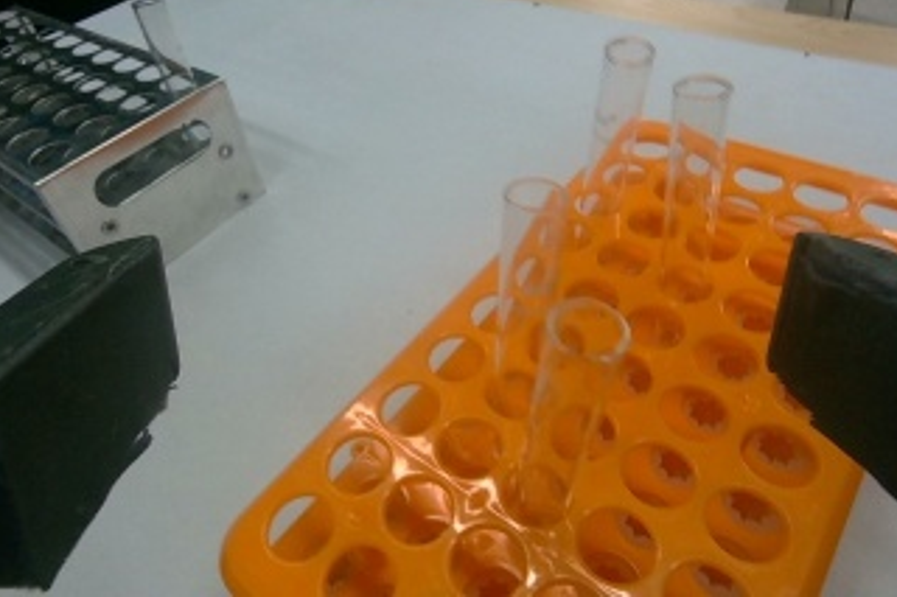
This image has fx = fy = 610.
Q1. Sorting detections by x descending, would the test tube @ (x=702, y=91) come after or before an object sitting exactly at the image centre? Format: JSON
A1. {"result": "before"}

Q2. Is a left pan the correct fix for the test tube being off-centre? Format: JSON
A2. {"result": "no"}

